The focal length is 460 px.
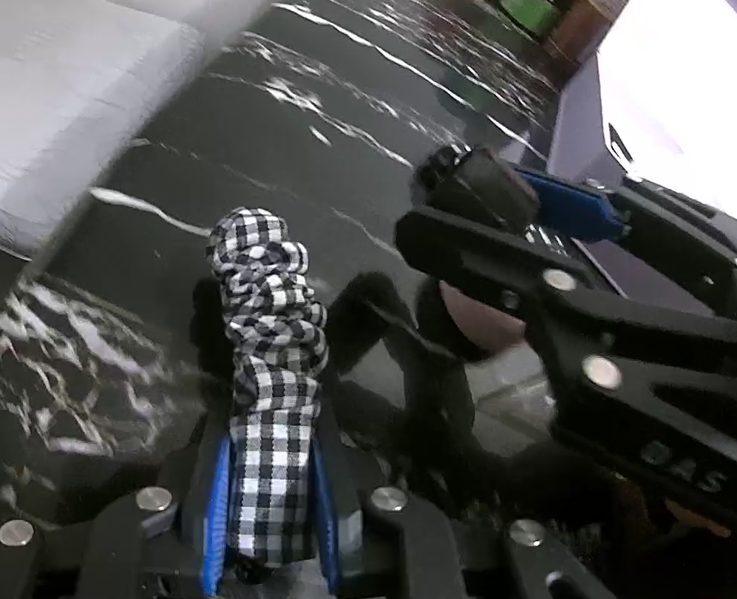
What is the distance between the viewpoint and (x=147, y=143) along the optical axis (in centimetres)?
15.4

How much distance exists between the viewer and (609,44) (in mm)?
341

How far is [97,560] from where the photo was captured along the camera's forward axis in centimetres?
5.4

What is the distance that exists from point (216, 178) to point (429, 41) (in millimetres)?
229

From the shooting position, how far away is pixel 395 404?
0.15m

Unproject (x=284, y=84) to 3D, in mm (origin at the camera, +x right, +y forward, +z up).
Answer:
(-38, 204, 106)

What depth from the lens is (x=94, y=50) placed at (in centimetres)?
49.9

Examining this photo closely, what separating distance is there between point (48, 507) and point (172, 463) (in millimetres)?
47

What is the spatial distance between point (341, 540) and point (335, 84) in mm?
215

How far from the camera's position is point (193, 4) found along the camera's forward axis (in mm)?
613

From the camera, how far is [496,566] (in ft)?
0.23

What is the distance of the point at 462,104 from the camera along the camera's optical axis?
0.891 feet

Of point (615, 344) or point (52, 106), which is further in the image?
point (52, 106)

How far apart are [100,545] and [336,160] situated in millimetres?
174

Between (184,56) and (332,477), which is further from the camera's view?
(184,56)

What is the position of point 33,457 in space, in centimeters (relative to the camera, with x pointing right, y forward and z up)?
(-8.8, 9.3, -4.5)

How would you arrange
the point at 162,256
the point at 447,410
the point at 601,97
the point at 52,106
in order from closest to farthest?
1. the point at 162,256
2. the point at 447,410
3. the point at 601,97
4. the point at 52,106

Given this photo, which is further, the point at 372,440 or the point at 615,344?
the point at 372,440

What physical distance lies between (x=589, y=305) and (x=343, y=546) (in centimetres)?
6.9

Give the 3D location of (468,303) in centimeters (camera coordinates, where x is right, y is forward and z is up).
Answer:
(3.8, 17.0, -0.2)

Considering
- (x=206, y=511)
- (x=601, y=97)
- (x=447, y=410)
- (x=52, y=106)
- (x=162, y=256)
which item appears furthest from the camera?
(x=52, y=106)

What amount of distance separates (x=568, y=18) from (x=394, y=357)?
46.1 cm

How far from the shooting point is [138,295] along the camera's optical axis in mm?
128
